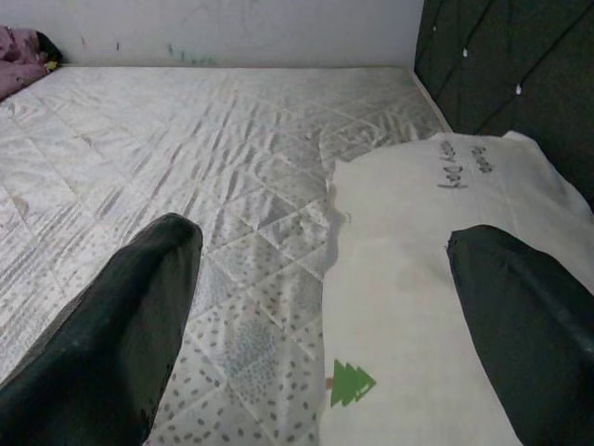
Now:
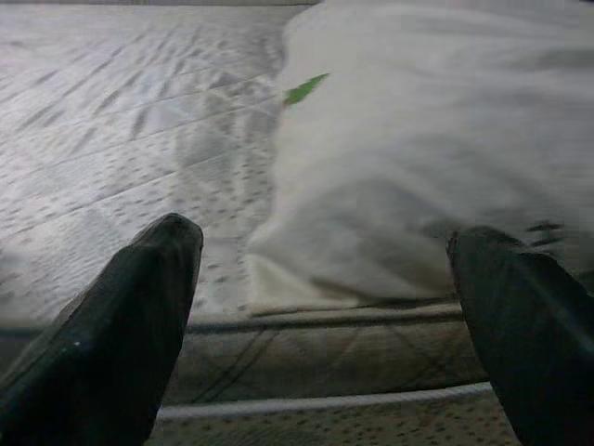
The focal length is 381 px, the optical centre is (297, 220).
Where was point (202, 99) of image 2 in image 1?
[252, 250]
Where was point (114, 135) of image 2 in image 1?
hidden
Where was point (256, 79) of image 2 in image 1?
[307, 209]
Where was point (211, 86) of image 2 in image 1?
[260, 224]
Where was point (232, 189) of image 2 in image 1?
[276, 416]
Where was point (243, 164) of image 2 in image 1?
[287, 373]
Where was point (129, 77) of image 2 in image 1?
[185, 203]
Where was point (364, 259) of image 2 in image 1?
out of view
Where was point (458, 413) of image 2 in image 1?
out of view
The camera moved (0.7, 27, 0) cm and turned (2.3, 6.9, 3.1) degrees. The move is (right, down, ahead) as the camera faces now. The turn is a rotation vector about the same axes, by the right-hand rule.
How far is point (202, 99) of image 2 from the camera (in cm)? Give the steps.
Match in image 1: (252, 250)
Lens distortion: small
With the camera's turn undone = (252, 250) rotated by (-2.3, -6.9, -3.1) degrees = (206, 270)
Disparity in y = 270 - 99 = 171 px
Pixels from centre = 270 - 220 = 50 px
Depth = (focal length * move down - pixels from centre * move ahead) / disparity = (381 * 27 - 50 * 0) / 171 = (10287 - 0) / 171 = 10287 / 171 = 60.2 cm
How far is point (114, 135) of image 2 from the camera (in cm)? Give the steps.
Match in image 1: hidden, so can't triangulate
Depth ~ 49.7 cm
